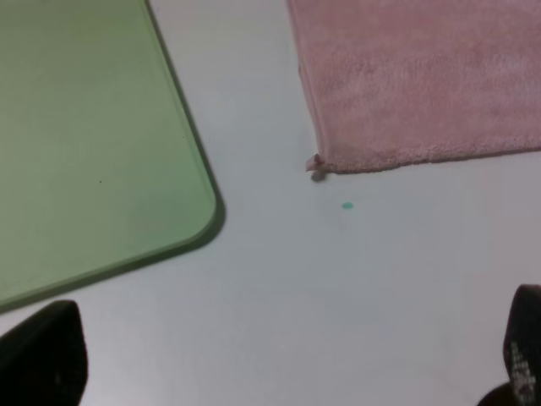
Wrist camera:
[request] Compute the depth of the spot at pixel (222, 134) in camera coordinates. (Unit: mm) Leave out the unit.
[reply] 449
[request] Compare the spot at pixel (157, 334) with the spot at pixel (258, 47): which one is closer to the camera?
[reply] spot at pixel (157, 334)
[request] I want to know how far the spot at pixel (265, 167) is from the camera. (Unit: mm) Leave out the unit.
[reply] 429
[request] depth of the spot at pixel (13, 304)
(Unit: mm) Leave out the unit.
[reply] 371
